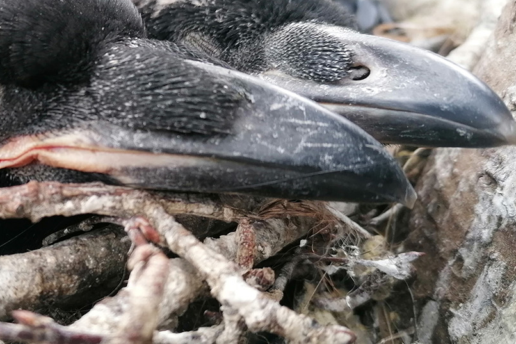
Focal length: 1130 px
point (x=324, y=232) to the dry stick at (x=189, y=277) straight line (centimeters):
4.8
farther from lens, the dry stick at (x=189, y=277) or point (x=324, y=232):
point (x=324, y=232)
point (x=41, y=153) depth from viewpoint (centimeters):
23.0
depth of point (x=116, y=65) (centimeters):
22.9
point (x=438, y=119) depth estimate (centimeters):
23.6
dist point (x=438, y=119) to point (x=116, y=65) (centimeters):
6.9
